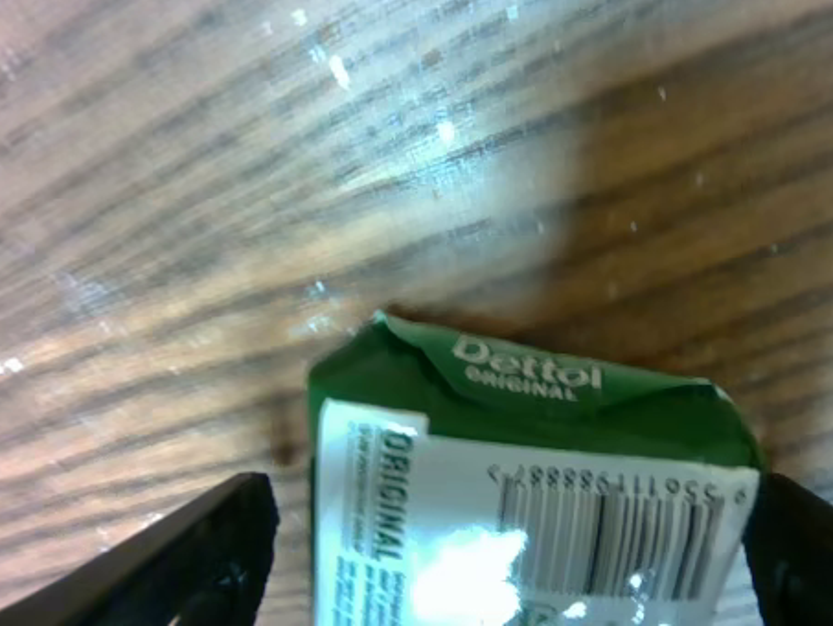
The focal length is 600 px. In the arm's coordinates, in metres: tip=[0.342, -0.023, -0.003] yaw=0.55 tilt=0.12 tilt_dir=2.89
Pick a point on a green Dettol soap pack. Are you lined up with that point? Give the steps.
Green Dettol soap pack: pixel (534, 488)
Spot straight below the gripper: (499, 511)
Gap right in the picture ≈ 0.006 m
Gap up in the picture ≈ 0.017 m
Picture right, in the arm's axes = (cos(yaw), sin(yaw)) = (cos(0.55), sin(0.55)) = (0.853, 0.523)
Picture up, in the arm's axes = (-sin(yaw), cos(yaw)) = (-0.523, 0.853)
Move = gap right · picture right + gap up · picture up = 0.006 · (0.853, 0.523) + 0.017 · (-0.523, 0.853) = (-0.004, 0.018) m
New position = tip + move = (0.342, -0.023) + (-0.004, 0.018) = (0.338, -0.005) m
Distance to move = √((-0.004)² + 0.018²) = 0.018 m
Lined up (within 0.02 m)? 0.018 < 0.02, so yes
